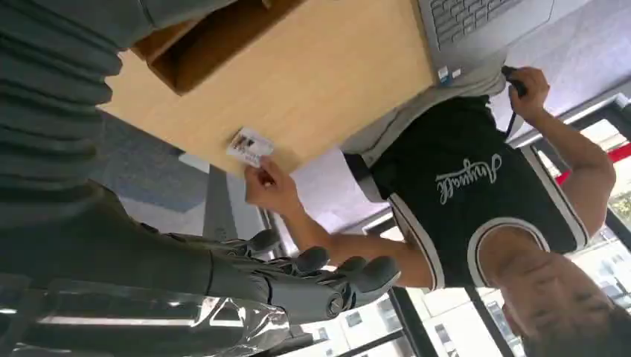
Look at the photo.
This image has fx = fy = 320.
Is it the spot at x=268, y=161 or the spot at x=225, y=230 that's farther from the camera? Answer in a sentence.
Answer:
Looking at the spot at x=268, y=161 and the spot at x=225, y=230, the one further back is the spot at x=225, y=230.
Based on this photo, what's the distance between the spot at x=268, y=161 and the spot at x=225, y=230? Give it in metres. Answer in a sentence.
Answer:
The 3D distance between the spot at x=268, y=161 and the spot at x=225, y=230 comes to 0.828 metres.
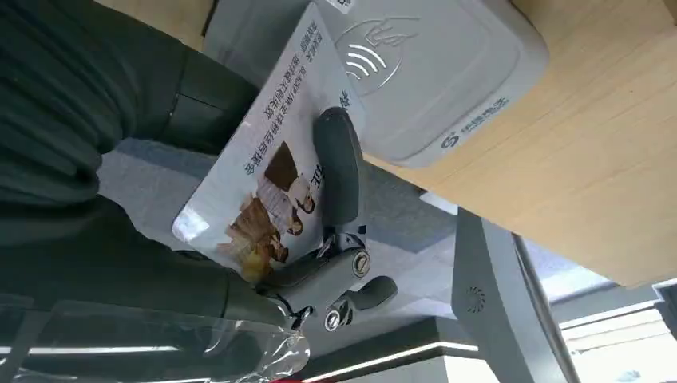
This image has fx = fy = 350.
Based on this photo, what's the distance between the spot at x=274, y=49 and the spot at x=342, y=79? Give it in metres. Answer in a sentence.
Answer:
The 3D distance between the spot at x=274, y=49 and the spot at x=342, y=79 comes to 0.028 metres.
